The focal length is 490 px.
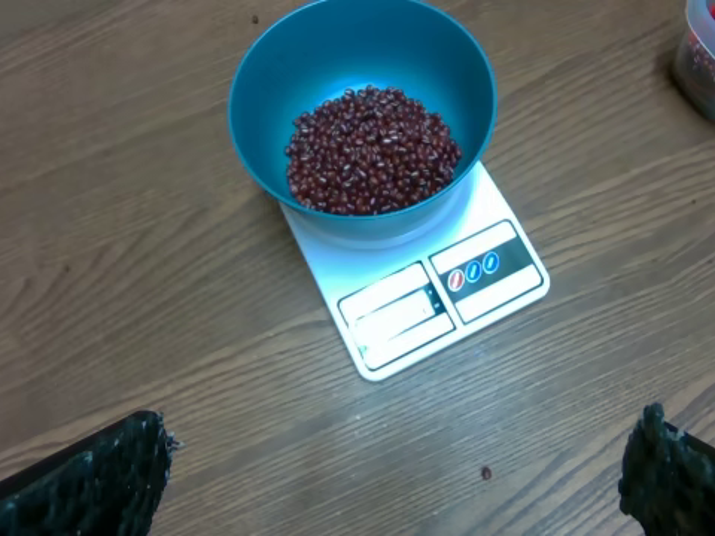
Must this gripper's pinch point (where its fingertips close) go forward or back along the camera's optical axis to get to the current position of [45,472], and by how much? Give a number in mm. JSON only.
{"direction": "back", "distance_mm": 23}

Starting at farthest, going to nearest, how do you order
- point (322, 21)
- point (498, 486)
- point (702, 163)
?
point (702, 163), point (322, 21), point (498, 486)

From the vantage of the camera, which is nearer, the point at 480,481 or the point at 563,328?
the point at 480,481

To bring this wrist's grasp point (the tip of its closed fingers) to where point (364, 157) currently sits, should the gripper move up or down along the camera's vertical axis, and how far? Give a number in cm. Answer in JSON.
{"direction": "up", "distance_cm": 11.1}

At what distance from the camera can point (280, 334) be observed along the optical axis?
1.199 ft

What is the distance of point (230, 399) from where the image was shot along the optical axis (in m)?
0.354

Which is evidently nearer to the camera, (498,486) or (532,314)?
(498,486)

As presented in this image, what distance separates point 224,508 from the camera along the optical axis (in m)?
0.331

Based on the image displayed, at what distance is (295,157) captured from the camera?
1.179 ft

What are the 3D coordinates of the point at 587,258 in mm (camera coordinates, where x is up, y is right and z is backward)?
(7, 177, -357)

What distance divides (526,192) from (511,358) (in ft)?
0.442

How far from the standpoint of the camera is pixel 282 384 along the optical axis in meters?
0.353

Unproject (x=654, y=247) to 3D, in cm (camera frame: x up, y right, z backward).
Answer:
(1.6, 23.0, -35.3)

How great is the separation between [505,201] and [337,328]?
0.166 m

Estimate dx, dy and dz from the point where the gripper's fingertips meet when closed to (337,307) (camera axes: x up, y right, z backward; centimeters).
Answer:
(0.6, -2.2, -25.1)

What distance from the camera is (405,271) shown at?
0.347 meters

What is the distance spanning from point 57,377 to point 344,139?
0.273 metres

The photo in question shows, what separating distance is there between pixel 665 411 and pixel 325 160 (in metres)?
0.296

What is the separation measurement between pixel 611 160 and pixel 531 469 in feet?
0.829

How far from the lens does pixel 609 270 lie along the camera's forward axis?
352 mm

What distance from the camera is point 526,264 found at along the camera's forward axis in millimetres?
343

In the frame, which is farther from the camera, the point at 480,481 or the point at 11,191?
the point at 11,191

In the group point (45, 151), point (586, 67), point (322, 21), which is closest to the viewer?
point (322, 21)

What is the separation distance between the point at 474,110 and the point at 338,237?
0.126 m

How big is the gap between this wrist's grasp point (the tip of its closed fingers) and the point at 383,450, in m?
0.253

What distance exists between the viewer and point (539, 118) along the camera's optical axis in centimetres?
40.1

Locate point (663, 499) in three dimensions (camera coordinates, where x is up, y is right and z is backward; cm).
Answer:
(-4.2, 5.5, -8.1)
